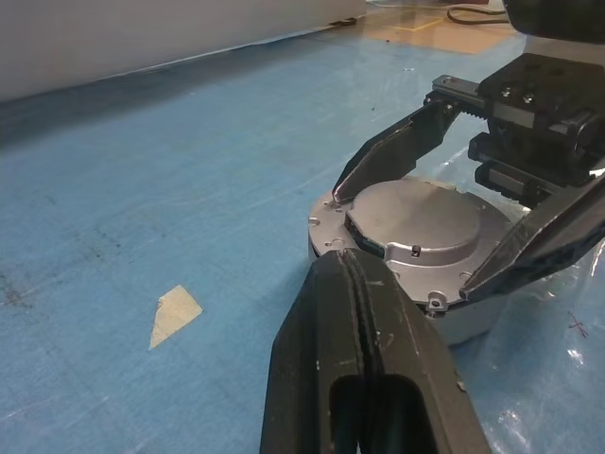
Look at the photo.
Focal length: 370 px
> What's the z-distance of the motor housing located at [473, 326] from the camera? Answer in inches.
5.7 inches, roughly.
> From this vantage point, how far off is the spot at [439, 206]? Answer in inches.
That's 6.3 inches.
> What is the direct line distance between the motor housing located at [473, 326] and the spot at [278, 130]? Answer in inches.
About 10.4 inches apart.
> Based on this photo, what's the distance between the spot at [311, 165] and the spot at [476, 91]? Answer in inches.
approx 5.9 inches
